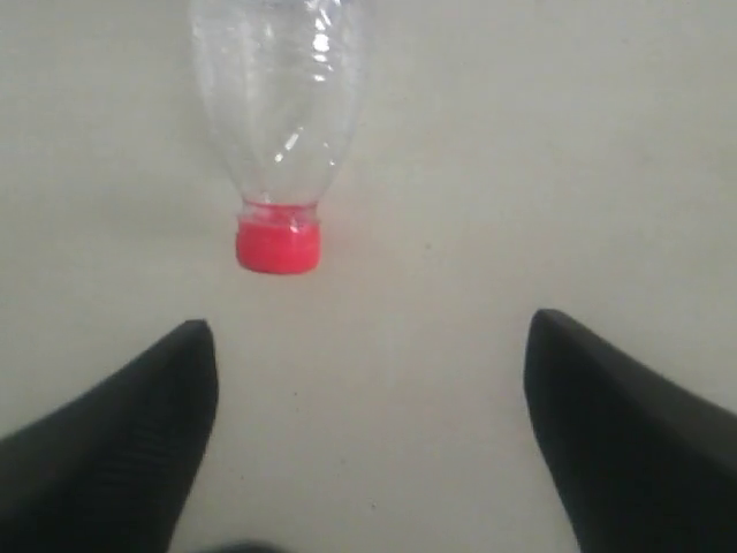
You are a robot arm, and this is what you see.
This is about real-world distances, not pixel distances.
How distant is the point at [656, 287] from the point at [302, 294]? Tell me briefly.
Just about 13.7 centimetres.
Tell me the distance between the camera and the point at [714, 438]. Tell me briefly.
Roughly 7.5 centimetres.
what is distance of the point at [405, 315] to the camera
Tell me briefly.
Maybe 22.9 centimetres.
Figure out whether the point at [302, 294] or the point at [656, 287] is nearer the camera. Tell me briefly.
It looks like the point at [656, 287] is nearer.
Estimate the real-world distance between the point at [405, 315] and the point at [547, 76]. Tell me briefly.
Looks like 10.5 centimetres.
